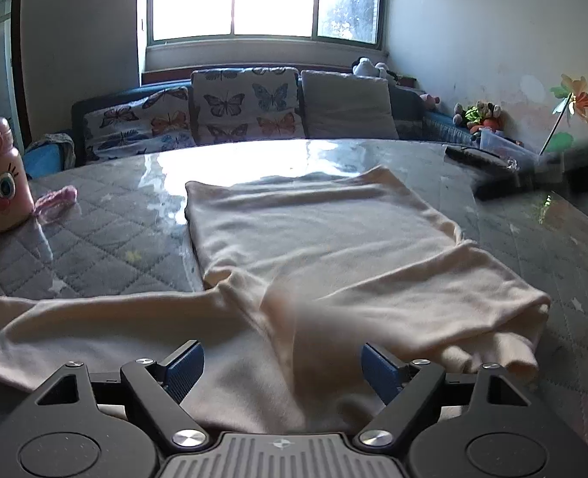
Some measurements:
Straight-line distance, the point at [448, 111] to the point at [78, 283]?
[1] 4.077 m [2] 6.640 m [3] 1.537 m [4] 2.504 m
[4] 2.504 m
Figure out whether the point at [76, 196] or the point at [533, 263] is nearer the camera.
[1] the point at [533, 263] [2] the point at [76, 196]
[1] the point at [533, 263]
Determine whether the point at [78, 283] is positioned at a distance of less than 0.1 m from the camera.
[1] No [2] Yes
[1] No
